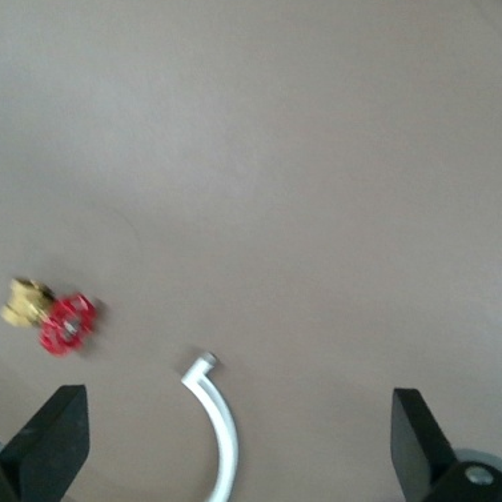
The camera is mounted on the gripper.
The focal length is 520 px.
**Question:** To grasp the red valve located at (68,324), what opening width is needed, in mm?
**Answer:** Just about 50 mm.

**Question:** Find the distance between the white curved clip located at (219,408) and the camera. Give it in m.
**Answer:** I'd estimate 0.418 m.

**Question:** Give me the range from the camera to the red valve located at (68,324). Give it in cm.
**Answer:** Maybe 41.3 cm.

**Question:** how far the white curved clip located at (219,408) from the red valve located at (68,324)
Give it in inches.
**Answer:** I get 5.5 in.

